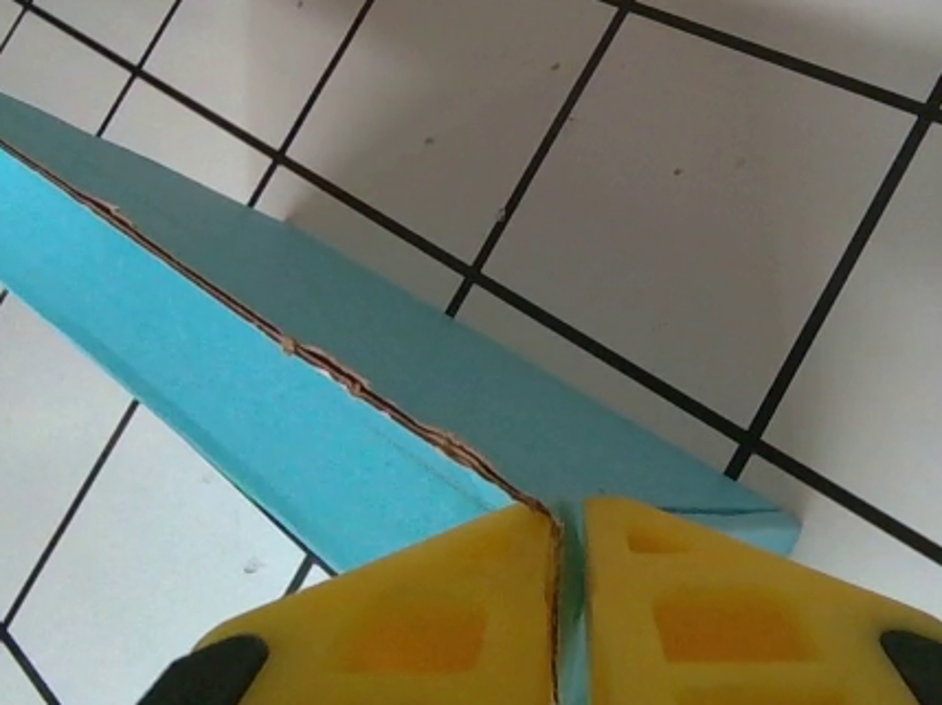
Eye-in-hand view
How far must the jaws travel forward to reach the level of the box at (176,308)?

Approximately 5.4 centimeters.

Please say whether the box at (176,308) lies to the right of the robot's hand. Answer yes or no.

No

